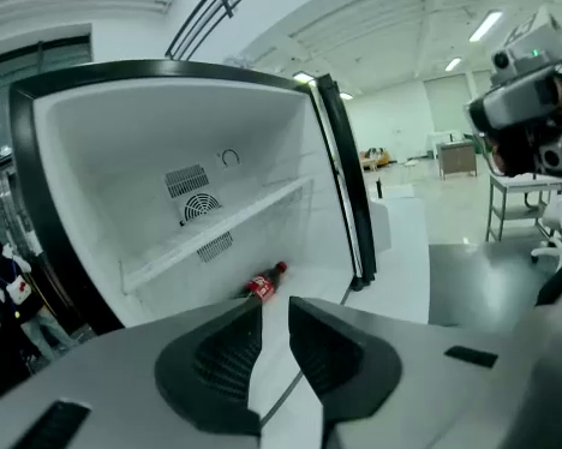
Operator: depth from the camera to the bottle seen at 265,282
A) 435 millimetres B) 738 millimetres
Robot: A) 435 millimetres
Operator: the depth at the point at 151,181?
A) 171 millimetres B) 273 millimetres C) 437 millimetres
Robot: B) 273 millimetres
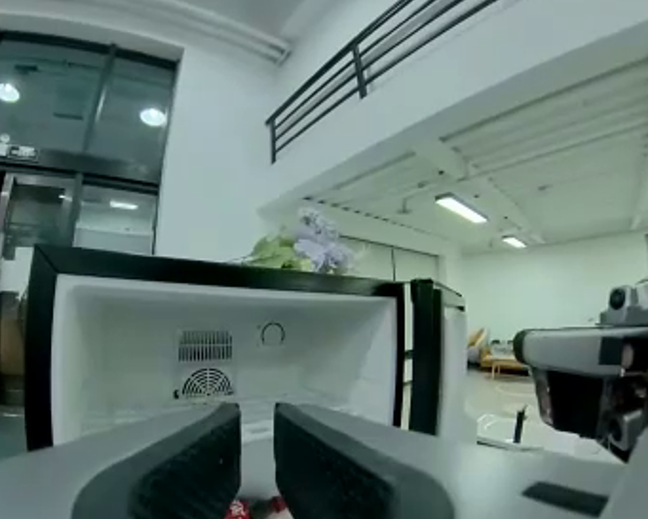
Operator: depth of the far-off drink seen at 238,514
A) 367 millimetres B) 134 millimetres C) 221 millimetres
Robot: A) 367 millimetres
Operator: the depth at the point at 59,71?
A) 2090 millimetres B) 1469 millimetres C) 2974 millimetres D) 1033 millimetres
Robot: A) 2090 millimetres
